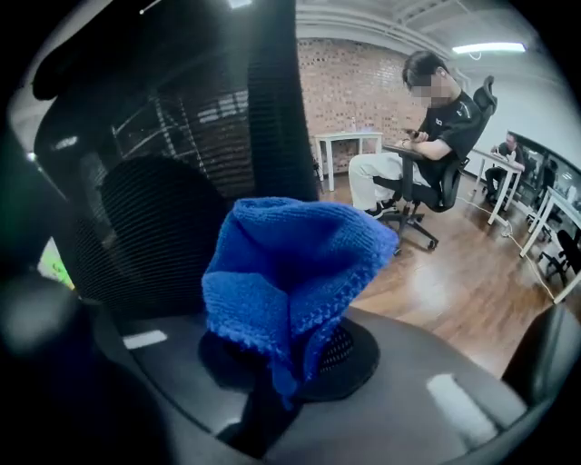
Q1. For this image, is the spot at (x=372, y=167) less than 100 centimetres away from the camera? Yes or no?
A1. yes

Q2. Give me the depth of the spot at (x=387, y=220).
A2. 99.3 centimetres

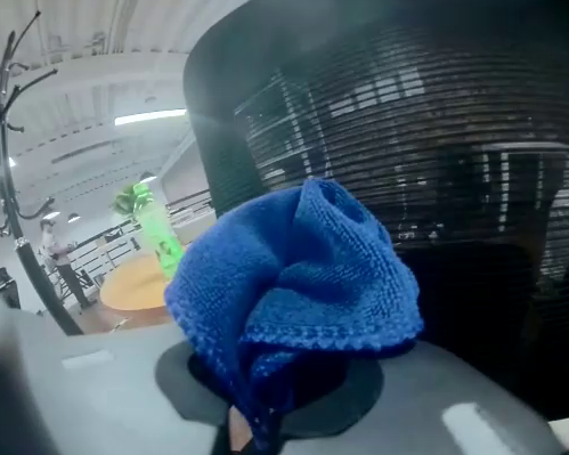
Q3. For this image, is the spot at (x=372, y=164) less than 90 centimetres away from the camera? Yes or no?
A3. no

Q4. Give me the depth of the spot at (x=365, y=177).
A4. 211.1 centimetres

